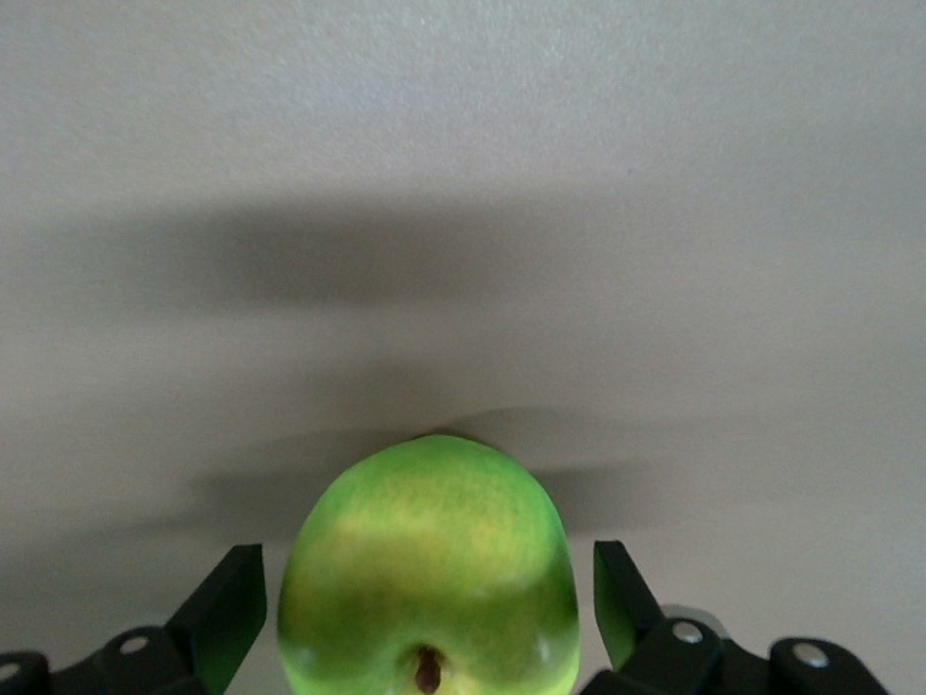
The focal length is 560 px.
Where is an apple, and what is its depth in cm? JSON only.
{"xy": [428, 582], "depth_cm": 12.9}
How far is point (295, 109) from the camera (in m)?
0.143
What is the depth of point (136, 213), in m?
0.150
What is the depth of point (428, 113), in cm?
14.6
